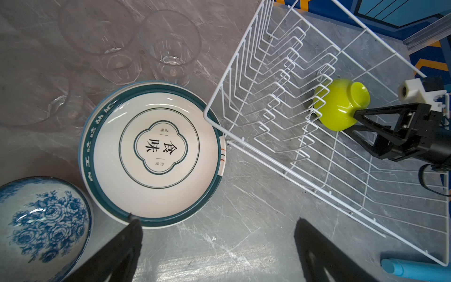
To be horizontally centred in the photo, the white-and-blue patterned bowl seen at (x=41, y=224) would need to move right.
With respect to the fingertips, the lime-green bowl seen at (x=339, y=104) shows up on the right side of the frame.
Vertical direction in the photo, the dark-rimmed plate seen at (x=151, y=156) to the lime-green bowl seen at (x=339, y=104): up.
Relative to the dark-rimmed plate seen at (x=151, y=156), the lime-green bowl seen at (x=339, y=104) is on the right in the image.
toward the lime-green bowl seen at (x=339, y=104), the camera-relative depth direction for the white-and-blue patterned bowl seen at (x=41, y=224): farther
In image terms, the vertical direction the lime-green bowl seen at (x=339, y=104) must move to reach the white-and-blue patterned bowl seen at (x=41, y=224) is down.
